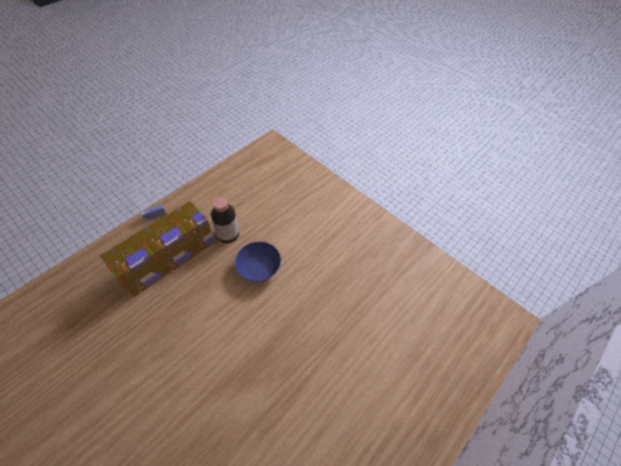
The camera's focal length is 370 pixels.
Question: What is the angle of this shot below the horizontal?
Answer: about 56 degrees

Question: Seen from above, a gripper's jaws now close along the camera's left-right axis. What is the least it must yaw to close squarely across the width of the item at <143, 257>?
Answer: about 42 degrees

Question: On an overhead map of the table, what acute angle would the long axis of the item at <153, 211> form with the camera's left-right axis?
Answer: about 28 degrees

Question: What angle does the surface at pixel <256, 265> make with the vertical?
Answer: about 90 degrees

